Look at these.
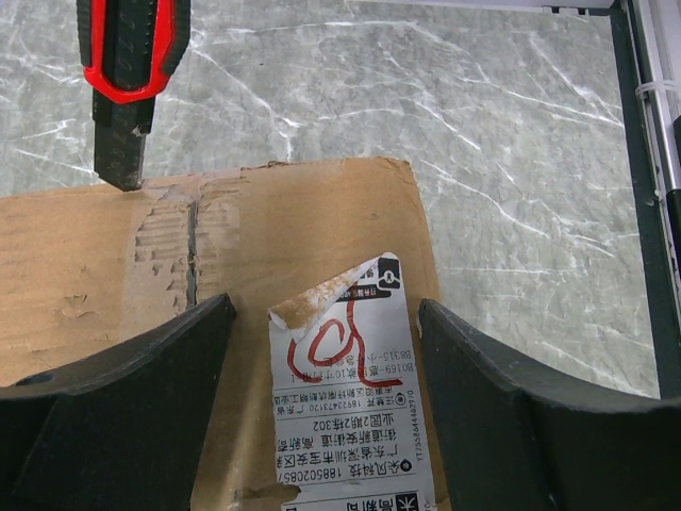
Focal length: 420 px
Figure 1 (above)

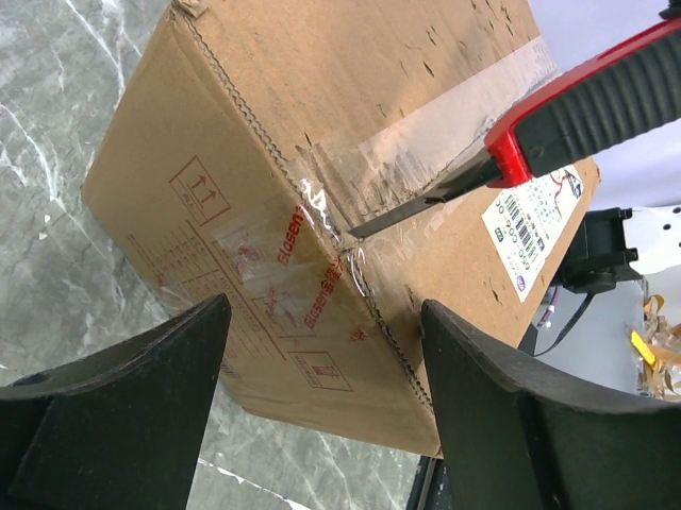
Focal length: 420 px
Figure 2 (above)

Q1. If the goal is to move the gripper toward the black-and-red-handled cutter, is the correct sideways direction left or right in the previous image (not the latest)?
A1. left

